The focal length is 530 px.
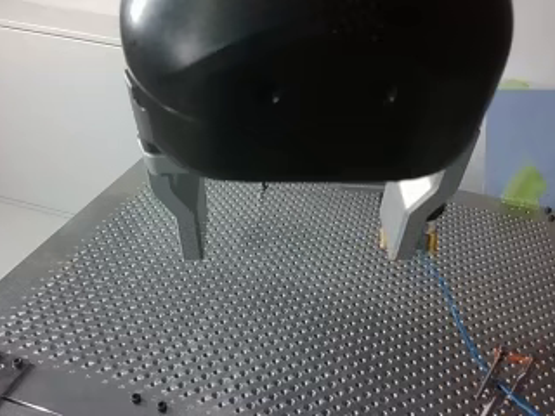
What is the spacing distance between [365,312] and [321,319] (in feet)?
0.212

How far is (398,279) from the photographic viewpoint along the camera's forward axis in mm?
793

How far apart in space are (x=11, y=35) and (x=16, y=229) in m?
0.730

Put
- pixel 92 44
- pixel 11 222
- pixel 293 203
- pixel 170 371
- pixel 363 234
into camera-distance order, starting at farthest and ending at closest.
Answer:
pixel 11 222 → pixel 92 44 → pixel 293 203 → pixel 363 234 → pixel 170 371

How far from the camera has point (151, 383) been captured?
1.888 feet

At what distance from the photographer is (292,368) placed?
619 millimetres

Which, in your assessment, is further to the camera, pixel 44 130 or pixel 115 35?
pixel 44 130

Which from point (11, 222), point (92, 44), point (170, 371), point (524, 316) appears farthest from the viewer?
point (11, 222)

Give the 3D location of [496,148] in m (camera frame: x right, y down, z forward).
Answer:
(0.412, -0.112, 1.015)

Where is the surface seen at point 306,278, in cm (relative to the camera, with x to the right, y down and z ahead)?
(4.2, 10.3, 77.0)

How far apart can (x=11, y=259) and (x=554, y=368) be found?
178.8 cm

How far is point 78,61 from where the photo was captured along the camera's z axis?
1.757m

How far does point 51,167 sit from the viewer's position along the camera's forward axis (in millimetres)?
2015

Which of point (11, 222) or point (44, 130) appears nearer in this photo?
point (44, 130)

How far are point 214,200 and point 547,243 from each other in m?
0.581

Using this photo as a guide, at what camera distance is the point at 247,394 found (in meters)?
0.580

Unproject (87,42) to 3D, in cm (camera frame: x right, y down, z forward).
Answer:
(-62.0, -54.0, 172.1)

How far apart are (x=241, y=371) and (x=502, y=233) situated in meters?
0.569

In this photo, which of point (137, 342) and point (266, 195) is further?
point (266, 195)

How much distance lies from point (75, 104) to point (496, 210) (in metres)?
1.450

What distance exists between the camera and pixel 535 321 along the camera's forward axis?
0.746 meters

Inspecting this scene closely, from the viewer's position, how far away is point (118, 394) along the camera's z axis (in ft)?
1.830

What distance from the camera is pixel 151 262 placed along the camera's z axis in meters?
0.759
